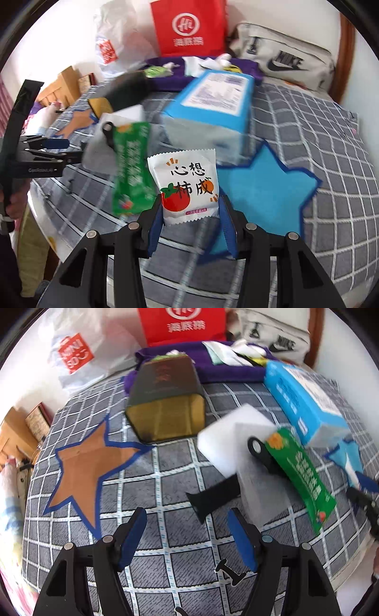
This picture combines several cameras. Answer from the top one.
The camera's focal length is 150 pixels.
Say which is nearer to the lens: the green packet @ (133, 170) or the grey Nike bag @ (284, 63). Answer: the green packet
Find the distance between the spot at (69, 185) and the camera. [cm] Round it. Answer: 17 centimeters
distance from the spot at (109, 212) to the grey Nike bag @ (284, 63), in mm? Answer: 528 millimeters
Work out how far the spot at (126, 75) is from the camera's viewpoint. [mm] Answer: 259 millimeters
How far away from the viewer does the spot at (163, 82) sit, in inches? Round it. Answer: 11 inches
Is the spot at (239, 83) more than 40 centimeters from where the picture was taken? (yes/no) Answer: no
